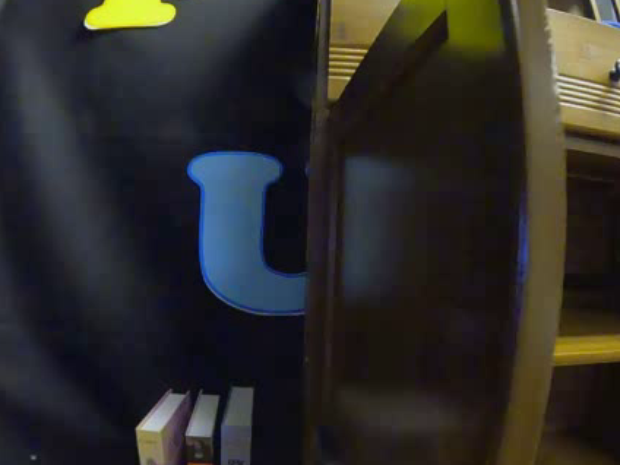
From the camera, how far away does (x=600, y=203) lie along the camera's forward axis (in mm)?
743

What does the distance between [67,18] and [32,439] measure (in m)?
0.922

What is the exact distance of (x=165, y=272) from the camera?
0.777m

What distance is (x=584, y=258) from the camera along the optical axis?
74.2 cm

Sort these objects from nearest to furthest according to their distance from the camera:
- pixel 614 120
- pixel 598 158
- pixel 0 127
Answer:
pixel 614 120
pixel 598 158
pixel 0 127

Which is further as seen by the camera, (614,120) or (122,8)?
(122,8)

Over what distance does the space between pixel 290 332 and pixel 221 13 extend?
2.265 feet

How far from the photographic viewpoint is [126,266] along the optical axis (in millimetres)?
760

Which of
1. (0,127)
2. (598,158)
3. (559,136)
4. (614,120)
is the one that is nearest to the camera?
(559,136)

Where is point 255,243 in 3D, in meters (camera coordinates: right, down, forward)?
(-0.094, 0.021, 0.801)

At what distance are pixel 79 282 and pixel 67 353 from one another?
0.486 feet

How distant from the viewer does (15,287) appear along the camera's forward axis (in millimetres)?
711

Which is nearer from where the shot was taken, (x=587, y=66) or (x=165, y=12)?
(x=587, y=66)

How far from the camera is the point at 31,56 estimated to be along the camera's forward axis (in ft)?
2.343

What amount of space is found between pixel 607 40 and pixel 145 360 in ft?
2.836

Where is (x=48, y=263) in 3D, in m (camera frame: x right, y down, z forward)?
(-0.457, 0.051, 0.728)

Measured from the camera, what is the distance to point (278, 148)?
811 millimetres

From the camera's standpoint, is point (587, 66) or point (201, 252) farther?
point (201, 252)

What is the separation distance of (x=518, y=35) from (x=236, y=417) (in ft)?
1.738

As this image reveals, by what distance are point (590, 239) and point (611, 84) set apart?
0.466 metres

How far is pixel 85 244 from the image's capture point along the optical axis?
2.439ft

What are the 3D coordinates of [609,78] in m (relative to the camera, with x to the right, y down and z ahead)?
(0.289, -0.182, 0.370)

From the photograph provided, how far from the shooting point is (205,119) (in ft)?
2.580
